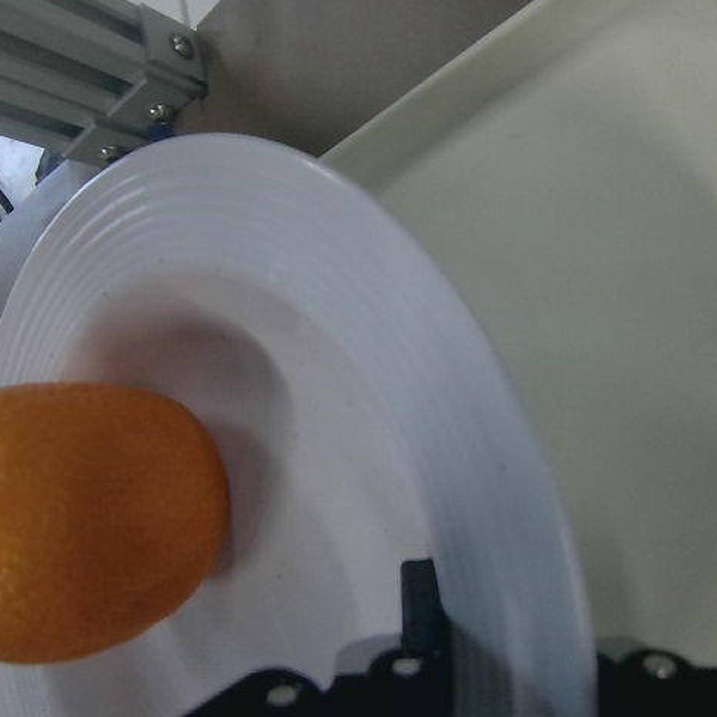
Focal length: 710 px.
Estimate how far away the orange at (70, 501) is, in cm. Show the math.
Real size ≈ 6.6 cm
Opposite edges: (70, 383), (70, 659)
Apparent size = 659 − 383 = 276 px
Depth = focal length × real size ÷ apparent size = 710 × 6.6 ÷ 276 = 17.0 cm
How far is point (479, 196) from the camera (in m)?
0.201
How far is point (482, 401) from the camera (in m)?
0.119
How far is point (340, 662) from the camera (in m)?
0.193
